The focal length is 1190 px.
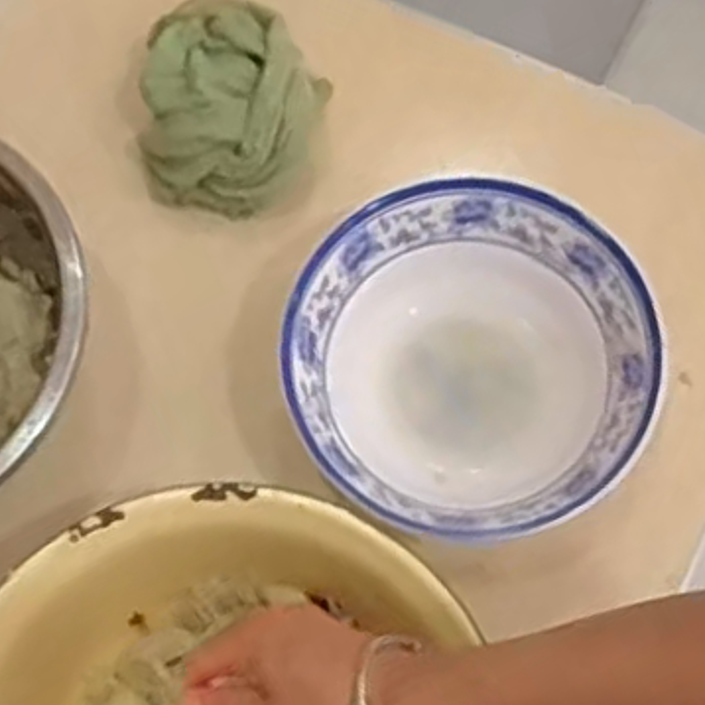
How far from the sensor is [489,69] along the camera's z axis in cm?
75.1

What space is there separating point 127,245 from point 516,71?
0.854 feet

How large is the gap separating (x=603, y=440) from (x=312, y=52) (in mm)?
308

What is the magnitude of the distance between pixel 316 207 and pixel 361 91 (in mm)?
78

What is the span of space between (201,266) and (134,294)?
44 mm

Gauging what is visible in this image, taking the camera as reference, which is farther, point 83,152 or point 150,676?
point 83,152

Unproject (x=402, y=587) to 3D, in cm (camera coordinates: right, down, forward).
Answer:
(2.4, 11.4, 57.1)

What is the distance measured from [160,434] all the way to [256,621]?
19.0 cm

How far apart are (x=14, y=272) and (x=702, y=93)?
45.69 inches

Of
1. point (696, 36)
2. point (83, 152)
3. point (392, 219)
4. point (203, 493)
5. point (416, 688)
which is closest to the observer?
point (416, 688)

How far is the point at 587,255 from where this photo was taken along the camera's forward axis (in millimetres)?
651

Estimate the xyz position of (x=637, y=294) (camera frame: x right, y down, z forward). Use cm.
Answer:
(14.9, -3.0, 63.3)

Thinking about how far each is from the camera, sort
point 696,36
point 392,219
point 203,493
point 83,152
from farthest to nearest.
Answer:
1. point 696,36
2. point 83,152
3. point 392,219
4. point 203,493

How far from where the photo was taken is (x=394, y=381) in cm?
67.8

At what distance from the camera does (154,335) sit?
0.719 meters

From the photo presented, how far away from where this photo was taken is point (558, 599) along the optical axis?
691mm

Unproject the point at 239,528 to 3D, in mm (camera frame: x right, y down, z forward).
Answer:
(-56, 87, 585)

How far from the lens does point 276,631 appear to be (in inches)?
20.42

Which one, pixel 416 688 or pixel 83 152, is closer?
pixel 416 688

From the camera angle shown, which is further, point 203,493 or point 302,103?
point 302,103

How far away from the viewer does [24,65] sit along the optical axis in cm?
77.0

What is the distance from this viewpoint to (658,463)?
67.6 centimetres

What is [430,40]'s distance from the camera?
760 millimetres
